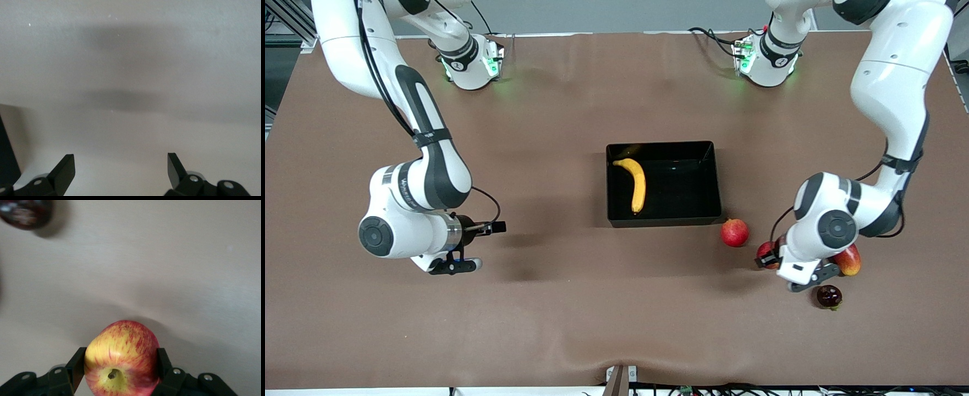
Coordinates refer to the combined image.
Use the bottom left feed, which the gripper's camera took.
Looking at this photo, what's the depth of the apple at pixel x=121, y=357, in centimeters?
Roughly 11.8 cm.
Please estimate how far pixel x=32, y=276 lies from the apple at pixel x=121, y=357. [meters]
Roughly 0.170 m.
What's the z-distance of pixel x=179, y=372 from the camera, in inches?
Roughly 4.3 in.
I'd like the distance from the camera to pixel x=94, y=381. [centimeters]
Roughly 12.6 cm.
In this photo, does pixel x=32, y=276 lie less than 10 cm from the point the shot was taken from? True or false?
False.
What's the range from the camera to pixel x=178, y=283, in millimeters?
Roughly 192 mm.
